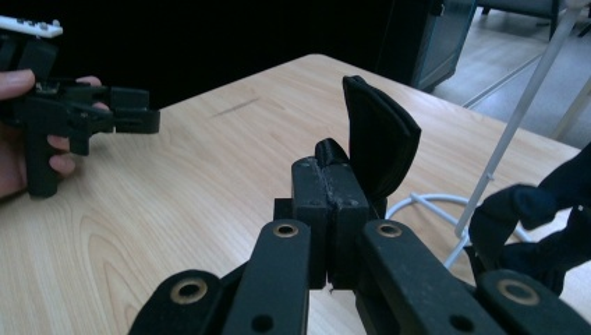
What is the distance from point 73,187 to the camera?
1.061ft

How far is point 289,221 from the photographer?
0.248ft

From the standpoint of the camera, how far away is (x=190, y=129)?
1.325ft

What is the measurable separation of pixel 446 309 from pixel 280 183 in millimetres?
276

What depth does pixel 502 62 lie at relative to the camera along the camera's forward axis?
7.075ft

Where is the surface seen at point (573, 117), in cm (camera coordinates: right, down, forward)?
(111.3, -19.6, 120.0)

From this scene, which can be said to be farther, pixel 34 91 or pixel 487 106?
pixel 487 106

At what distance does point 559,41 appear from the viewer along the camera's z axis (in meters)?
0.14

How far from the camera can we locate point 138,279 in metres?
0.24

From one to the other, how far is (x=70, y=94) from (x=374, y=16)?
1.24 meters

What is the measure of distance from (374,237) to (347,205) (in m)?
0.01

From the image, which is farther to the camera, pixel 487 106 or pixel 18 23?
pixel 487 106

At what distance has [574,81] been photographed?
191.2 centimetres

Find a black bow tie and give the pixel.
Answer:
(377, 137)

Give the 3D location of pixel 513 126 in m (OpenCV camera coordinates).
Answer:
(0.125, -0.023, 0.172)

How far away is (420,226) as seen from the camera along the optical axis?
10.88 inches

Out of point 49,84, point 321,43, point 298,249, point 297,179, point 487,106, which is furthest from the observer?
point 487,106

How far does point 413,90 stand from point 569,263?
38.0cm
